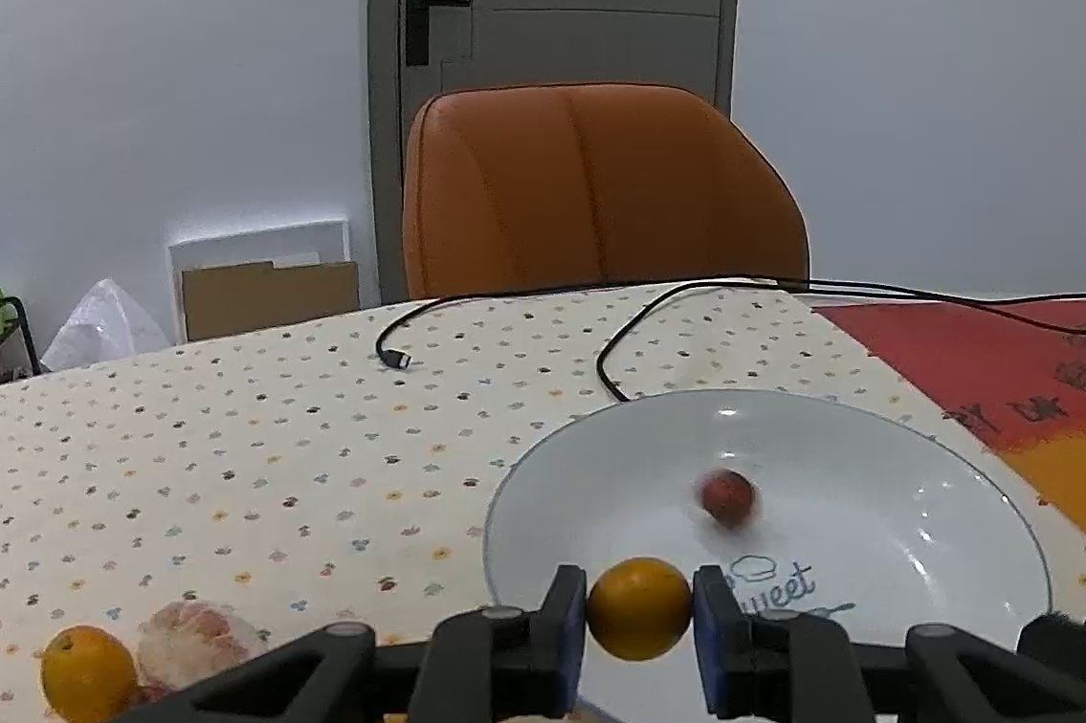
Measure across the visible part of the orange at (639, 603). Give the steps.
True span ≈ 2.1 cm
Edges: (639, 558), (639, 660)
Apparent span = 660 − 558 = 102 px
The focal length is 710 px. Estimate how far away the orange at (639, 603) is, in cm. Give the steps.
Depth = focal length × true span / apparent span = 710 × 2.1 / 102 = 14.6 cm
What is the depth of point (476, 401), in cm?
39.6
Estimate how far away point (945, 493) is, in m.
0.285
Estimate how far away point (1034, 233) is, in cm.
89.2
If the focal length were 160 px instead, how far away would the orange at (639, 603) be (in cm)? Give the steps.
Depth = focal length × true span / apparent span = 160 × 2.1 / 102 = 3.3 cm
